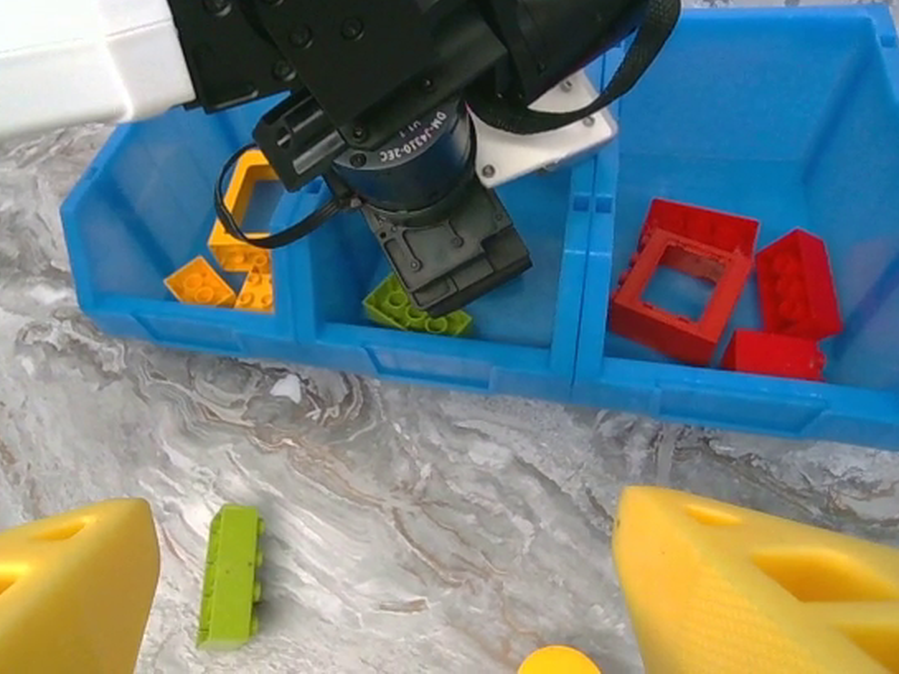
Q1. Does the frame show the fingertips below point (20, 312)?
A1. Yep.

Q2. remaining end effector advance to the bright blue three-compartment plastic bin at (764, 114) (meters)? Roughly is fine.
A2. Something like 0.36 m.

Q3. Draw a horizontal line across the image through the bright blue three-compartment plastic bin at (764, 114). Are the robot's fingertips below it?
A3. Yep.

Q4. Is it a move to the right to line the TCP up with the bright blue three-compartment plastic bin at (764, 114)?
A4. Yep.

